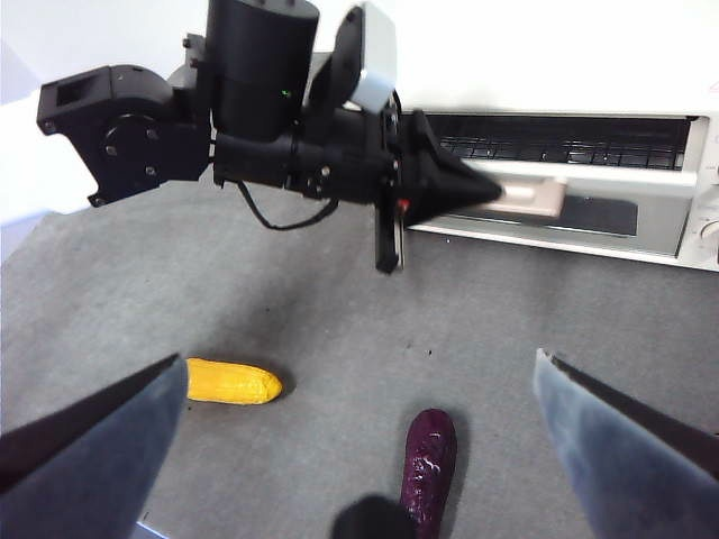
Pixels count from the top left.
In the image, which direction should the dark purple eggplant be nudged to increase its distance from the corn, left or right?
Right.
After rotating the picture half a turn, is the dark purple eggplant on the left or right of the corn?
Left.
